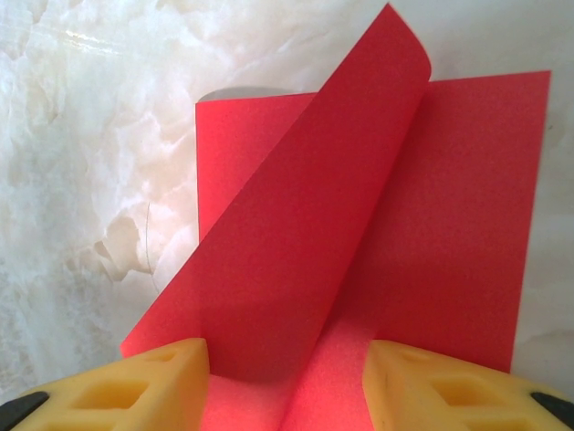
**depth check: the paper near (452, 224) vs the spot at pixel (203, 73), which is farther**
The spot at pixel (203, 73) is deeper.

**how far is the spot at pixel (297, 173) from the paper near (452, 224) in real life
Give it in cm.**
It comes to 3 centimeters.

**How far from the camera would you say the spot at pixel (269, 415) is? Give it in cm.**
I'd estimate 9 centimeters.

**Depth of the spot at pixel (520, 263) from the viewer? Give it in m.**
It's about 0.07 meters away.

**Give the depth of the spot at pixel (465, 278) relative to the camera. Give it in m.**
Estimated at 0.07 meters.

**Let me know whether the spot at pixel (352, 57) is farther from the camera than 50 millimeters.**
Yes.

